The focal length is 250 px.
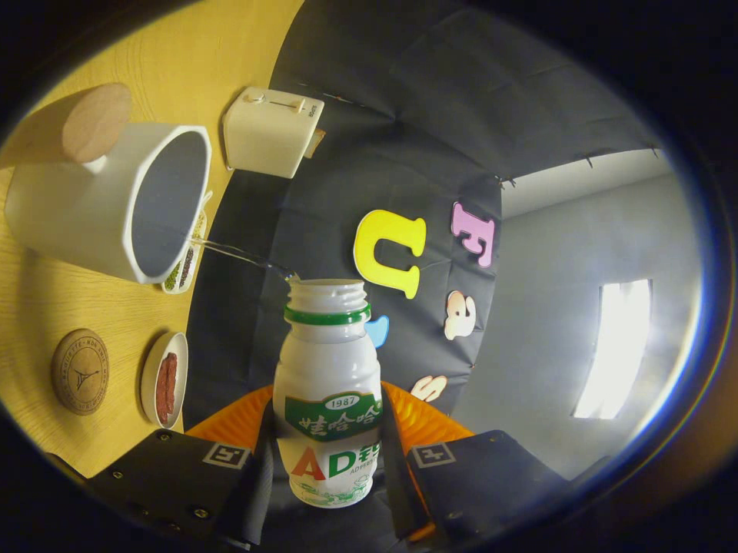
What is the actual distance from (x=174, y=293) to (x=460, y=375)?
52.33 inches

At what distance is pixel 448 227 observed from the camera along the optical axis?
117.0cm

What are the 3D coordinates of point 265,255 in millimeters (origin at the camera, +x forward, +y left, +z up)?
(726, 315, 77)

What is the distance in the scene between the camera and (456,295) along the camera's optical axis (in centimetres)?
115.9

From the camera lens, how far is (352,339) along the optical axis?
10.4 centimetres

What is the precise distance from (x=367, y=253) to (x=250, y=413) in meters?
0.84

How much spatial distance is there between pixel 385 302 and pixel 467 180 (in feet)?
3.25

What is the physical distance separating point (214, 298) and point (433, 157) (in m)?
1.27

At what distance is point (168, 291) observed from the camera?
0.913 feet

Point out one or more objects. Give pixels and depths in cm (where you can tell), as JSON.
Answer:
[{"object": "cream-coloured toaster", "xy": [269, 133], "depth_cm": 35.8}, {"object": "printed emblem", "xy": [80, 372]}, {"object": "yellow wooden table", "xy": [35, 316]}]

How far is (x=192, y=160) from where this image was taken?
8.8 centimetres

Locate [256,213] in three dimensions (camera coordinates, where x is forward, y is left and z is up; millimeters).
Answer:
(718, 349, 235)

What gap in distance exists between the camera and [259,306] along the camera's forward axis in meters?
0.70

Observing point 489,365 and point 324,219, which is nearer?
point 324,219

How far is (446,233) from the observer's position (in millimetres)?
1157

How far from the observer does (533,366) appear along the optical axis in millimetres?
1533

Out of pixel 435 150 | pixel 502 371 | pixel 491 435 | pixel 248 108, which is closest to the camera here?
pixel 491 435

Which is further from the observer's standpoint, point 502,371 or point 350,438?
point 502,371
